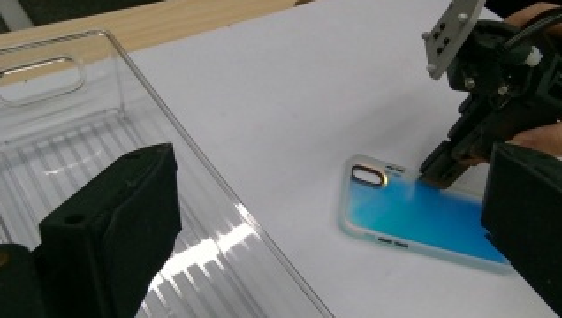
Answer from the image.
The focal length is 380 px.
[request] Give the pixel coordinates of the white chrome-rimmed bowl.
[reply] Not found
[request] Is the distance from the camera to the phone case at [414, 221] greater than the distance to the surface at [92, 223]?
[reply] Yep
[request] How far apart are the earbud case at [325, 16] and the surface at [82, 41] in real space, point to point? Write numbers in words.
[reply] Not in the image
